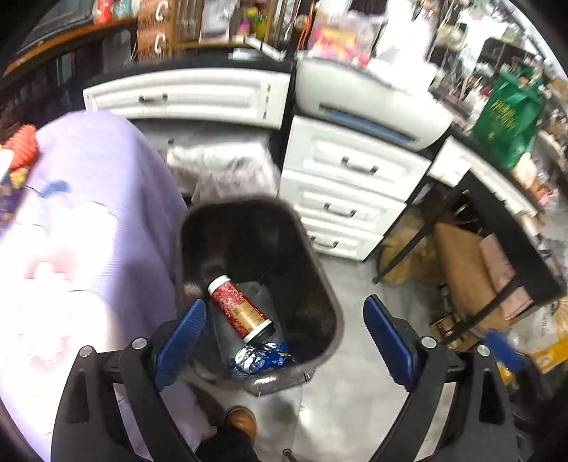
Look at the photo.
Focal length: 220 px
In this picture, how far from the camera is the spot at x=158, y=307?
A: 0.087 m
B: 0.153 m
B
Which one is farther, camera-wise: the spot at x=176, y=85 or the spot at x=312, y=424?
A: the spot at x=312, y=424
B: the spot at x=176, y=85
A
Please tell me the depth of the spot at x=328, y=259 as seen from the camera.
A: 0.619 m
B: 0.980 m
B
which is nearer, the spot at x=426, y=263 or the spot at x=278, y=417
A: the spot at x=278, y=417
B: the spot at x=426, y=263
A
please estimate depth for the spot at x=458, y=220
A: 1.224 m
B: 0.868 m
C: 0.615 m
B
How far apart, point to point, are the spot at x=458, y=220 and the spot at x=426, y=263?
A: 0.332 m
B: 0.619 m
A
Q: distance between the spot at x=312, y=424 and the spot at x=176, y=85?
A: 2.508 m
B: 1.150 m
B
